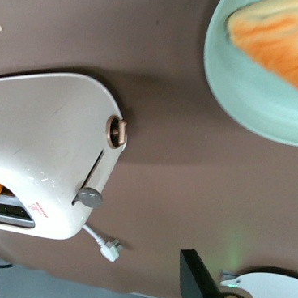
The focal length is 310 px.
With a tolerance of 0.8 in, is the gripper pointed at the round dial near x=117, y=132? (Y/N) N
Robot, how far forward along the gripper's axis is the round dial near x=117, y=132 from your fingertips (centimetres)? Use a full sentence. The approach depth from the fingertips to the round dial near x=117, y=132 is about 21.3 cm.
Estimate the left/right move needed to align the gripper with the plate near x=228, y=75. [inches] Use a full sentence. I need to move sideways to line up with the plate near x=228, y=75, and the move is 4.9 in to the right.
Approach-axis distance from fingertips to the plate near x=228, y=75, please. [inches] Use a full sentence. Along the tool axis, the plate near x=228, y=75 sits beyond the tool tip by 6.5 in.
